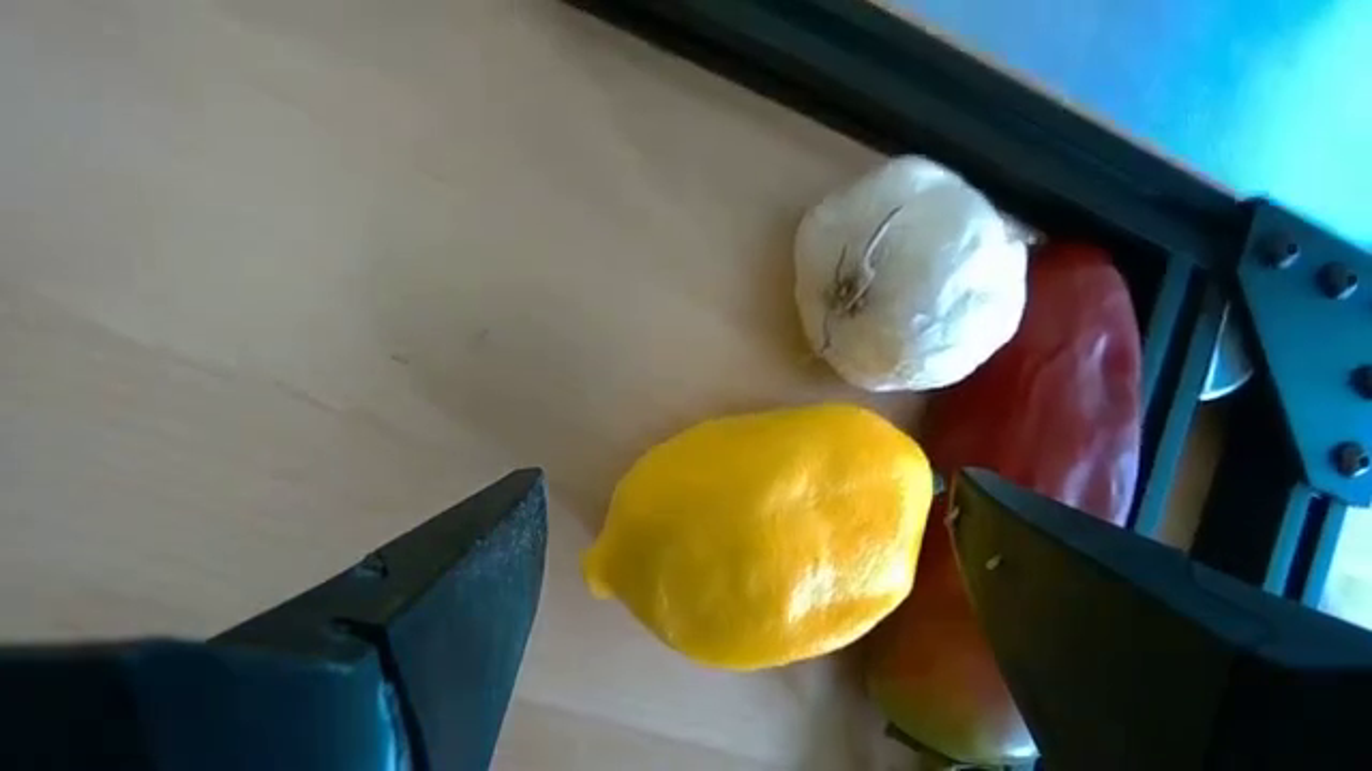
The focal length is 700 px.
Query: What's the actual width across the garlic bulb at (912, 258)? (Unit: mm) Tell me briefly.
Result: 43mm
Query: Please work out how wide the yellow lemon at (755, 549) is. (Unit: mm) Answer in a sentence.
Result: I'd estimate 65mm.
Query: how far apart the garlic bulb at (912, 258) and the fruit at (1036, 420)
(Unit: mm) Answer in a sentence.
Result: It's about 49mm.
